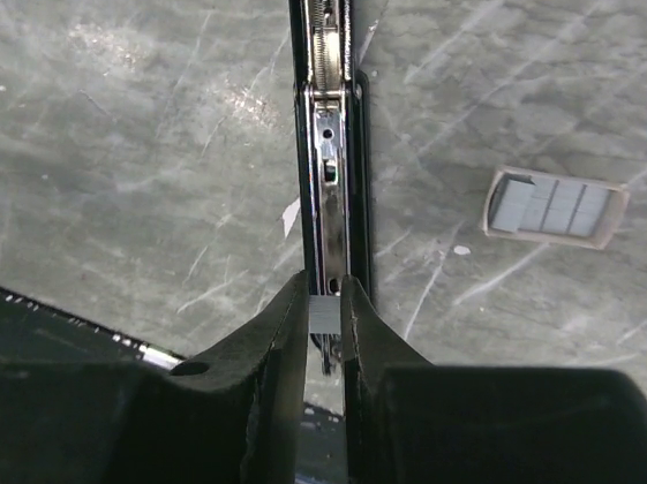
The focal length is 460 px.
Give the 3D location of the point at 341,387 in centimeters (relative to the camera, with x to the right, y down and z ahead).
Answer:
(1.1, 8.8, 27.8)

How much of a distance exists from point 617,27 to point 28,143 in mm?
273

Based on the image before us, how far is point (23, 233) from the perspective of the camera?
25.1 cm

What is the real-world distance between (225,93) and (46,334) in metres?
0.189

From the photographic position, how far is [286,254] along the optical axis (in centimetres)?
24.0

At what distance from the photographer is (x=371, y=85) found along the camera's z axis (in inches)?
7.76

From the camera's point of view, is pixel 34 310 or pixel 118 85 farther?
pixel 34 310

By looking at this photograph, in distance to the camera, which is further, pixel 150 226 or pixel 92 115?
pixel 150 226

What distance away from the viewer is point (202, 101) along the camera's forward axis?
0.208 metres

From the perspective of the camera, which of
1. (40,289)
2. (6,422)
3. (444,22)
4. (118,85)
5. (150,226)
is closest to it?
(6,422)

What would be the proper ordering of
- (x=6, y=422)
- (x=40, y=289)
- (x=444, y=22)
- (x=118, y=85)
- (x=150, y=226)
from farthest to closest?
(x=40, y=289), (x=150, y=226), (x=118, y=85), (x=444, y=22), (x=6, y=422)

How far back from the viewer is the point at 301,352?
0.388 feet

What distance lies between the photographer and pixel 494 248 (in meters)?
0.225

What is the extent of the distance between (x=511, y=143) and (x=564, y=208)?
0.130 ft

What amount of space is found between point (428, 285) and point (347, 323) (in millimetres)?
146

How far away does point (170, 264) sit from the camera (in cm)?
25.0

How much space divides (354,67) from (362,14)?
21mm

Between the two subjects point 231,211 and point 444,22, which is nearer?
point 444,22

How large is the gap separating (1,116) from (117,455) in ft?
0.814

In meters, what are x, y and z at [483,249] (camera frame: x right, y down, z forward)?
(0.081, 0.004, 0.226)

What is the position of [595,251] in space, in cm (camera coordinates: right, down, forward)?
(13.6, 0.5, 22.1)

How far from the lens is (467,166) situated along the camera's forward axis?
0.208 m

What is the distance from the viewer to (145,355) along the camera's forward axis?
10.99 inches
